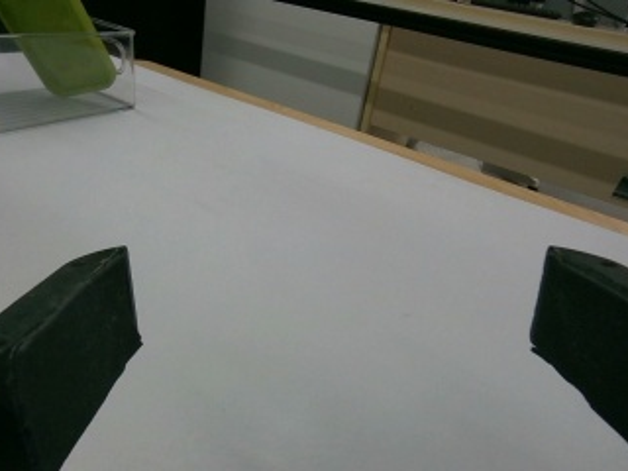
the spot at pixel x=157, y=104 range from camera: 451 mm
depth gap the spot at pixel x=395, y=44 vs the spot at pixel x=477, y=424: 1209 mm
the spot at pixel x=477, y=50 vs the spot at pixel x=169, y=267 closest: the spot at pixel x=169, y=267
